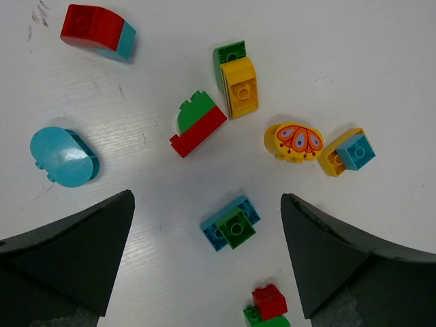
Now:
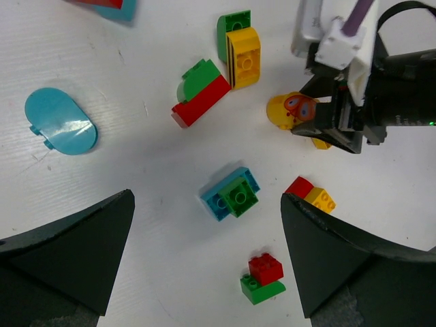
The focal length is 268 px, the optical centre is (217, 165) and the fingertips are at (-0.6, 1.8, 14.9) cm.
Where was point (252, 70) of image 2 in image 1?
[250, 99]
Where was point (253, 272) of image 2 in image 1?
[256, 304]
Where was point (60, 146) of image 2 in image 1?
[61, 179]
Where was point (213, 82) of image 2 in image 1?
[208, 112]
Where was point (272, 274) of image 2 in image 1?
[274, 308]
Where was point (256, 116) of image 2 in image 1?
[257, 145]
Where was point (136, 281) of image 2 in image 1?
[136, 306]
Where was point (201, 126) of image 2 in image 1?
[199, 156]
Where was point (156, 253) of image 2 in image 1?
[155, 279]
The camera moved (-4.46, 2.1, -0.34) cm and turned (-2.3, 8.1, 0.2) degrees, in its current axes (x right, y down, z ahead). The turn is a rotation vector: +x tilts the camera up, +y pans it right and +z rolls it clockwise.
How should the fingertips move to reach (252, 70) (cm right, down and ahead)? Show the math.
In image 1: (250, 99)
Lens distortion: small
Without the rotation = (250, 99) rotated by (2.3, -8.1, -0.2) degrees = (212, 88)
Shift in x = 212 − 252 = -40 px
Pixels from centre = 212 − 217 = -5 px
Depth = (focal length × move right − pixels from centre × move ahead) / shift = (268 × (-4.46) − (-5) × (-0.34)) / (-40) = (-1195.28 − 1.7) / (-40) = -1196.98 / (-40) = 29.9 cm
Right of the camera = (x − centre x) × depth / focal length = (252 − 217) × 29.9 / 268 = 3.9 cm
Down from the camera = (y − centre y) × depth / focal length = (70 − 165) × 29.9 / 268 = -10.6 cm
Offset = (right, down, depth) − fingertips = (3.9, -10.6, 29.9) − (-0.6, 1.8, 14.9) = (4.5, -12.4, 15.0) cm
If I closed now, would that point be between the fingertips? no
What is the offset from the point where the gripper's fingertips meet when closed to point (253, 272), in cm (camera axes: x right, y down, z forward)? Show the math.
In image 1: (256, 304)
Lens distortion: small
Without the rotation = (256, 304) rotated by (2.3, -8.1, -0.2) degrees = (218, 289)
Shift in x = 218 − 253 = -35 px
Pixels from centre = 218 − 217 = 1 px
Depth = (focal length × move right − pixels from centre × move ahead) / shift = (268 × (-4.46) − 1 × (-0.34)) / (-35) = (-1195.28 − (-0.34)) / (-35) = -1194.94 / (-35) = 34.1 cm
Right of the camera ≈ 4.7 cm
Down from the camera ≈ 13.8 cm
Offset = (right, down, depth) − fingertips = (4.7, 13.8, 34.1) − (-0.6, 1.8, 14.9) = (5.3, 12.0, 19.2) cm
If I closed now, would that point be between the fingertips? no
